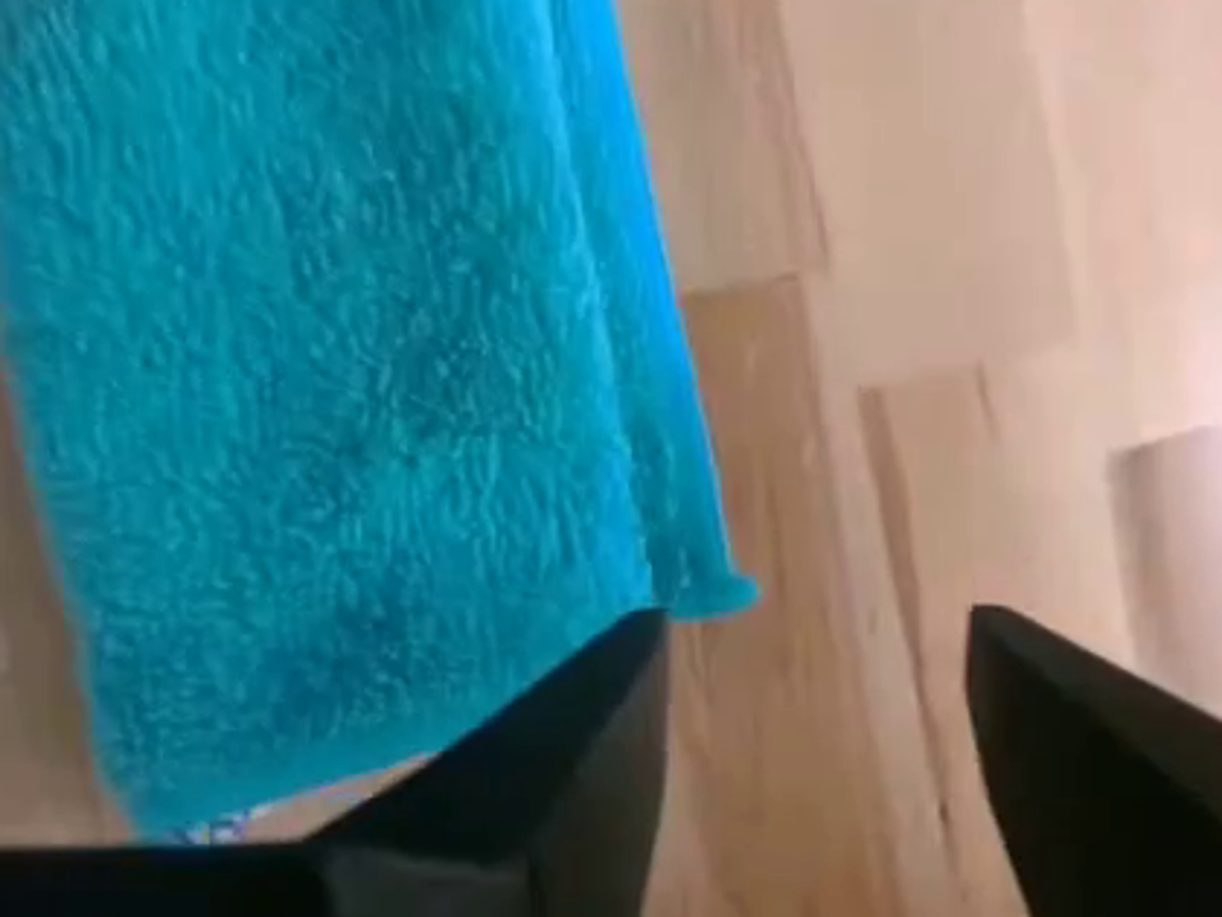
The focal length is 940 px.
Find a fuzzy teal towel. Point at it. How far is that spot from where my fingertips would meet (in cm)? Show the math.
Where the fingertips would meet: at (824, 646), depth ≈ 10.9 cm
Fuzzy teal towel: at (304, 152), depth ≈ 12.7 cm
Ahead = object depth - fingertip depth = 12.7 - 10.9 = 1.8 cm
Right of the fingertips ≈ -6.9 cm
Down from the fingertips ≈ -6.4 cm
Distance = √(ahead² + right² + down²) = √(1.8² + (-6.9)² + (-6.4)²) = 9.6 cm
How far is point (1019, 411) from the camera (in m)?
0.17
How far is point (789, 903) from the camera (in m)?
0.17
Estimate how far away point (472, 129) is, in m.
0.13
